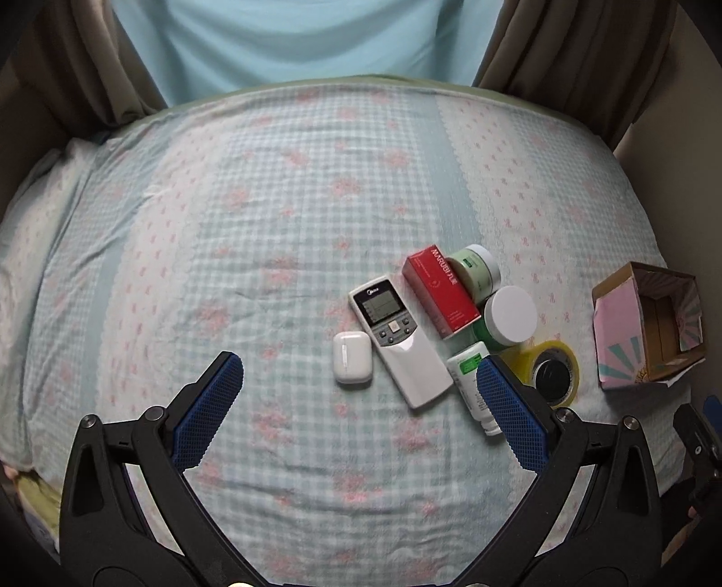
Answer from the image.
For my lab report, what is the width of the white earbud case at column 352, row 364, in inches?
1.8 in
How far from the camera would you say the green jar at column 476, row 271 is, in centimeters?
30.3 cm
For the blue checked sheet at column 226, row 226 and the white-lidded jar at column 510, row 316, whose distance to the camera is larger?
the blue checked sheet
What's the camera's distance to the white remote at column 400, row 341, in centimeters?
31.3 cm
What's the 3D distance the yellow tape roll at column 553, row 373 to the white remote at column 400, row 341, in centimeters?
19.6 cm
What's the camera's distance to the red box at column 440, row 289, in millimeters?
311 mm
